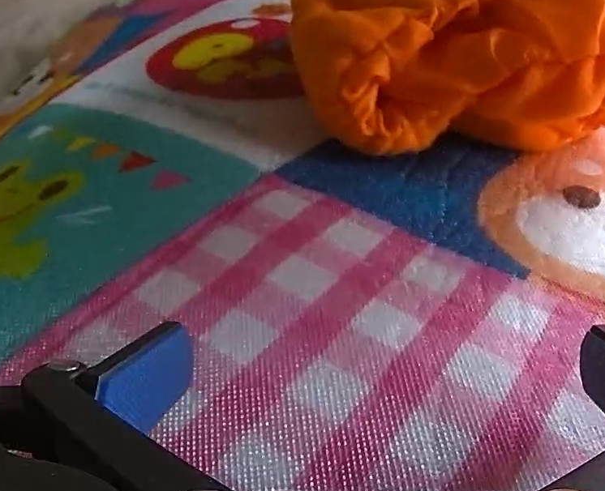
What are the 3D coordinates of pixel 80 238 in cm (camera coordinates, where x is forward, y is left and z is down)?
(23.6, 8.7, -0.2)

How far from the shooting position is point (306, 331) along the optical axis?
193 mm

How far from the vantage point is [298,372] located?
181 mm

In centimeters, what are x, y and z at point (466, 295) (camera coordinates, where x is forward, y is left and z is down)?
(20.1, -5.3, 1.7)

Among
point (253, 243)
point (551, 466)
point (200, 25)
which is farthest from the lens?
point (200, 25)

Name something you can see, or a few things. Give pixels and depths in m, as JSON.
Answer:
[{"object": "woven cartoon-print play mat", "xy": [350, 288], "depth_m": 0.208}]

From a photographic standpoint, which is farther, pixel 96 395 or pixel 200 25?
pixel 200 25

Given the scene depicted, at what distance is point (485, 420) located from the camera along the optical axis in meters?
0.16

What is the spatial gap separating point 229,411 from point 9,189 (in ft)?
0.56

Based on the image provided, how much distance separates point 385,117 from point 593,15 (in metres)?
0.10

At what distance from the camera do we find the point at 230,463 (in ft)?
0.52

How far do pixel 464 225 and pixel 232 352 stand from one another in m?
0.10

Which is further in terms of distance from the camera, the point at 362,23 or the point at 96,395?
the point at 362,23

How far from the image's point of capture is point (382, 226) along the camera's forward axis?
0.23m

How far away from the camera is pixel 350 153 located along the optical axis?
272 millimetres

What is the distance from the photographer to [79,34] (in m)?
0.67

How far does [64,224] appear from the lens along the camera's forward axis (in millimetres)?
245

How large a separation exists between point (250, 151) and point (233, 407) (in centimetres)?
13.5
